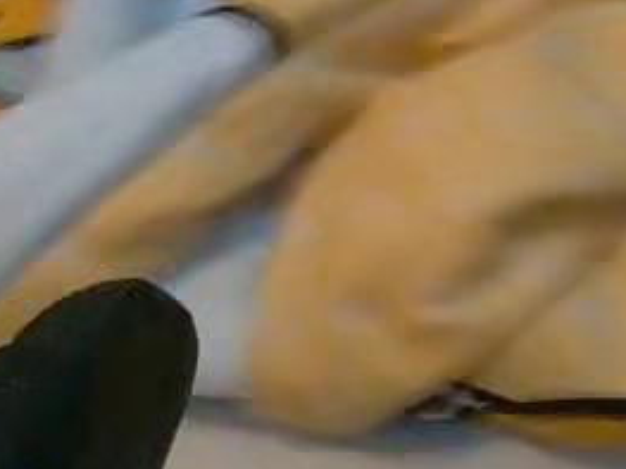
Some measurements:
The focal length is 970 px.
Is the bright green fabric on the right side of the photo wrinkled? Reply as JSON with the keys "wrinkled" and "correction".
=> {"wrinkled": true, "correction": "The fabric on the right is tan-orange, not bright green."}
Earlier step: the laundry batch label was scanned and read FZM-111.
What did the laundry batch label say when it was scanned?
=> The laundry batch label read FZM-111.
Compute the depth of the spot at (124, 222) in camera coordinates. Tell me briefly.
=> The depth is 0.284 m.
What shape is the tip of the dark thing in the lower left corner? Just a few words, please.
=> Rounded, like a blunt fingertip
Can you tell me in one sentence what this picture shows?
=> A blurry close-up shows rumpled tan-orange fabric with pale bluish-white areas beside it, and a dark gripper finger in the lower left corner.
